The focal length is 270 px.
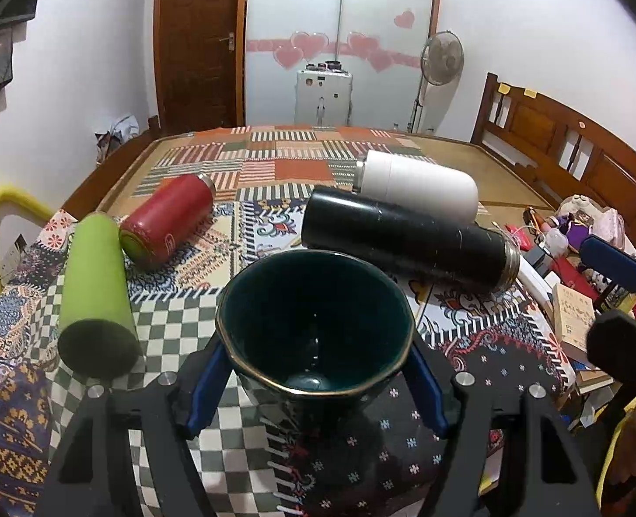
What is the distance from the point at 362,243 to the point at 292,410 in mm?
163

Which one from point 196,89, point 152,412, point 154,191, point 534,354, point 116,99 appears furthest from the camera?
point 196,89

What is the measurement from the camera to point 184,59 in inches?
70.17

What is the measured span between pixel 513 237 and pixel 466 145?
3.424 feet

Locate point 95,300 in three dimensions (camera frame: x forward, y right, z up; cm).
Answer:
(13.3, -14.9, -2.8)

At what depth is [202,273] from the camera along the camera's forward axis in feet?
0.79

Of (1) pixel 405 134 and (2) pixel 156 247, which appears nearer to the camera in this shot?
(2) pixel 156 247

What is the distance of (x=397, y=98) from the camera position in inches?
75.13

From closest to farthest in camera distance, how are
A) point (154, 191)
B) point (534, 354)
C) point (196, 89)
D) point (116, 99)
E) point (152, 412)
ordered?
point (152, 412)
point (534, 354)
point (154, 191)
point (116, 99)
point (196, 89)

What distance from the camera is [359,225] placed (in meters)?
0.22

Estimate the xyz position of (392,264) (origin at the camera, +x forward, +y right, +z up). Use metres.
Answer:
(0.234, 0.067, -0.006)

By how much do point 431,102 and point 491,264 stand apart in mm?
2205

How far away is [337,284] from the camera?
132mm

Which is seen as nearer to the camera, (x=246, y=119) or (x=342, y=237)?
(x=342, y=237)

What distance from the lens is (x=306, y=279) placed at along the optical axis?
131 millimetres

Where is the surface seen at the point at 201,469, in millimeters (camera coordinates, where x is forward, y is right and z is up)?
(113, -70, -127)

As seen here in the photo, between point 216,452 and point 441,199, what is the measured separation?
286mm

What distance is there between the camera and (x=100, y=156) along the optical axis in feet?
4.14

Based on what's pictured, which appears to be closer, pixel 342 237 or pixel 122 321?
pixel 122 321

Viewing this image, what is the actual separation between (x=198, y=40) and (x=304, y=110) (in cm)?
145.3

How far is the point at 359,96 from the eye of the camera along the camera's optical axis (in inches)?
73.57

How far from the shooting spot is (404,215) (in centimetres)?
21.9
